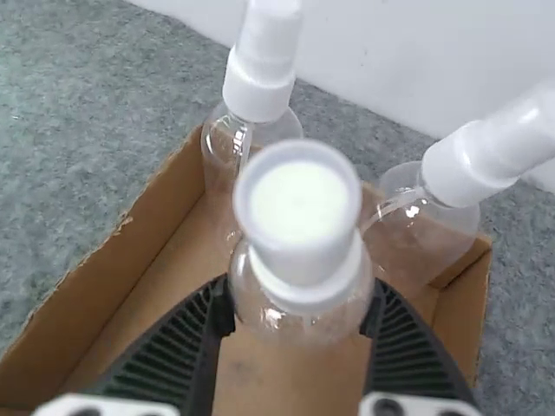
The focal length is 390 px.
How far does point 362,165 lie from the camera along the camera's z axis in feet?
0.923

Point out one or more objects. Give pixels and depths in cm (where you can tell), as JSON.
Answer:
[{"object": "clear bottle", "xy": [299, 287]}, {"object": "cardboard box", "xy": [131, 287], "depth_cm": 21.0}]

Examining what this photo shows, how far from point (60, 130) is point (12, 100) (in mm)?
46

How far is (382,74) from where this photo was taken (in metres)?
0.281

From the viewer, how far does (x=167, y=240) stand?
227 mm

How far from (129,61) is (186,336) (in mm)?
274

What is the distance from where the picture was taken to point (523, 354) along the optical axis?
0.221 metres

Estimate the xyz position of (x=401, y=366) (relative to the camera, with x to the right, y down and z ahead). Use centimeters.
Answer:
(2.6, 3.5, 8.8)

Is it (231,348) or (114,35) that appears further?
(114,35)

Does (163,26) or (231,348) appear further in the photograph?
(163,26)

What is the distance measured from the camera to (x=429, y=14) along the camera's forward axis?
23.5cm

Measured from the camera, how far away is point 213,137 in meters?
0.161

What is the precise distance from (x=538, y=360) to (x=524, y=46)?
0.180 meters

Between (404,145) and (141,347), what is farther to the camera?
(404,145)

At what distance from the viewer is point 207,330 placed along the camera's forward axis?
0.330 ft

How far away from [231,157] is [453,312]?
13.2 centimetres

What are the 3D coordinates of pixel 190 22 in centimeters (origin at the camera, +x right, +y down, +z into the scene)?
(-8.1, -15.7, 33.1)

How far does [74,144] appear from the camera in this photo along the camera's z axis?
0.258 m
